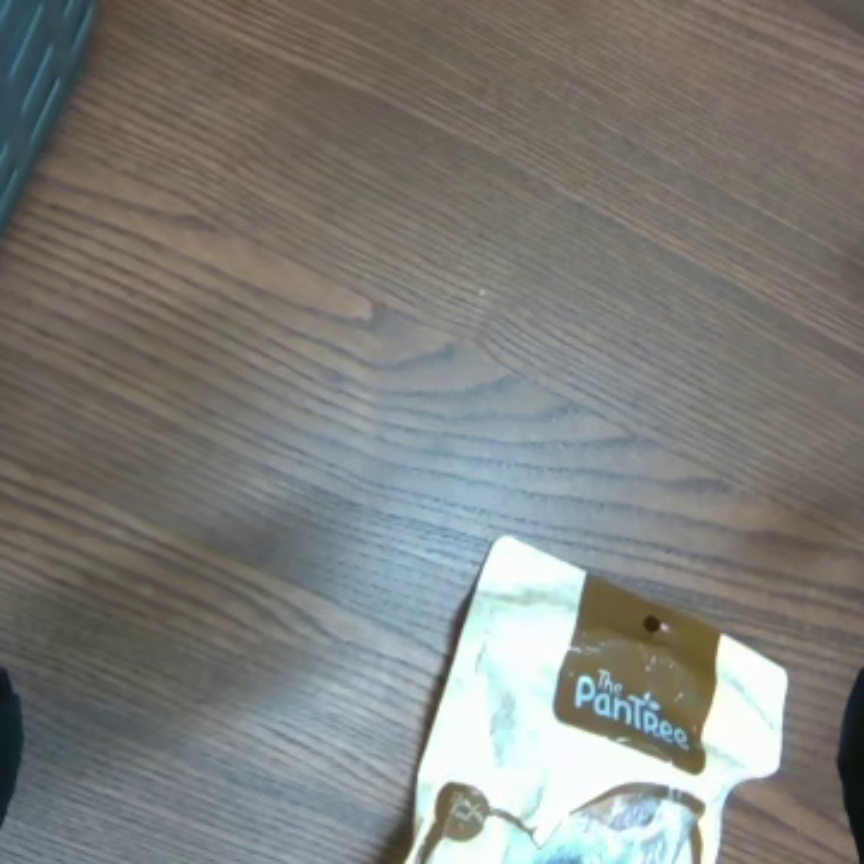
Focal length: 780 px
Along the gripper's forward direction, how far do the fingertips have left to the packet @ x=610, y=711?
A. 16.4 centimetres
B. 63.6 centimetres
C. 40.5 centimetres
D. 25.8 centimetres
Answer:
A.
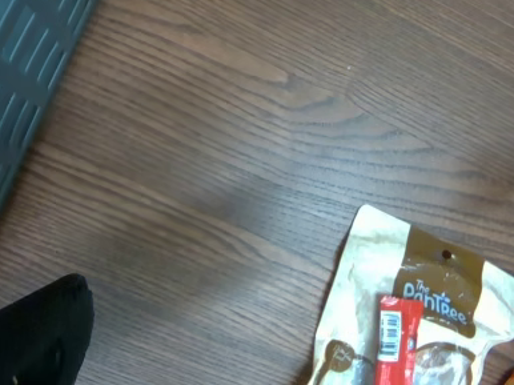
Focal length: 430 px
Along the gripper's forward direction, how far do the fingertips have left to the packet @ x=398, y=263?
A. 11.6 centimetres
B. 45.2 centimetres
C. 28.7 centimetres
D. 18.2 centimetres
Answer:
D.
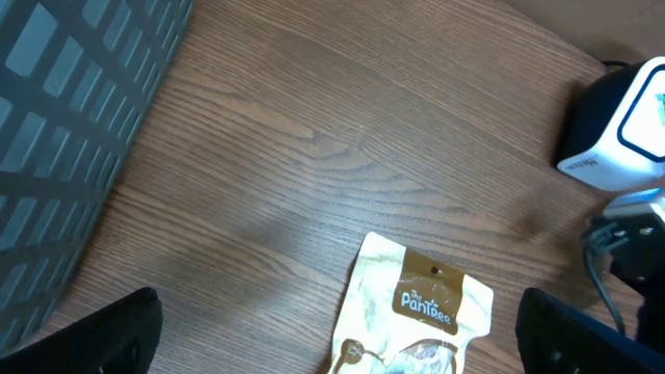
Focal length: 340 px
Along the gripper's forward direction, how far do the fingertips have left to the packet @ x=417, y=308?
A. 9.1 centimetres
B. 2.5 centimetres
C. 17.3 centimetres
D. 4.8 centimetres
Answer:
C.
